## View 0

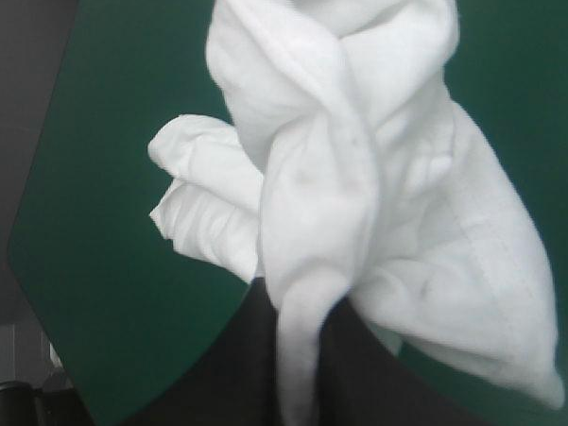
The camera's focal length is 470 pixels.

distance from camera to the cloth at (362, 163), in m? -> Roughly 0.109 m from the viewpoint.
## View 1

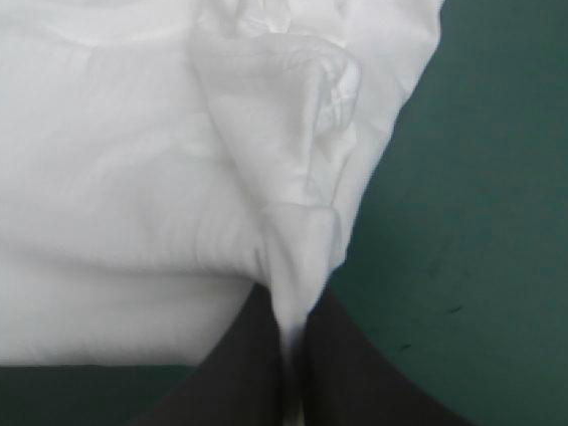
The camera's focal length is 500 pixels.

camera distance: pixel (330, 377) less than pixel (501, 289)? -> Yes
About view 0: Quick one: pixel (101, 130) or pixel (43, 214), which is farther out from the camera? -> That's pixel (43, 214).
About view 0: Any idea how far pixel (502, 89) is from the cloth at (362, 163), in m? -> They're about 0.196 m apart.
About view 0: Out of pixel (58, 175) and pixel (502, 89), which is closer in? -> Should be pixel (502, 89).
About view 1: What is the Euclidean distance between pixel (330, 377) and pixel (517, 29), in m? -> 0.244 m or so.
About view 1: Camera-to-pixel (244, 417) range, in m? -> Roughly 0.069 m.
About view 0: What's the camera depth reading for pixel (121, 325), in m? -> It's roughly 0.498 m from the lens.
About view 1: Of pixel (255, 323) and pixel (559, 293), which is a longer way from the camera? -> Looks like pixel (559, 293).
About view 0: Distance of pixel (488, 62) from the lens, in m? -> Maybe 0.270 m.
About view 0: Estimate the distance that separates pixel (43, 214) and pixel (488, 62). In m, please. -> ~0.605 m
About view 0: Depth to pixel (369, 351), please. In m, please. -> Approximately 0.084 m.
